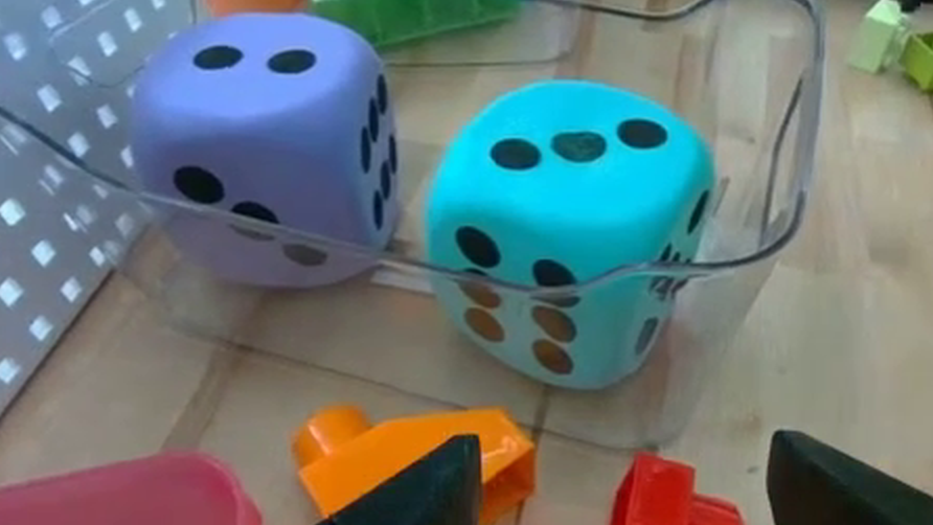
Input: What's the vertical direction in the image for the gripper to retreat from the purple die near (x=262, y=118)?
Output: down
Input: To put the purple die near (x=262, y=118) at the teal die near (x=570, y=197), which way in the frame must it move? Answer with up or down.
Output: down
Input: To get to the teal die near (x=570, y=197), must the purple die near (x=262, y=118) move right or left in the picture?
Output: right
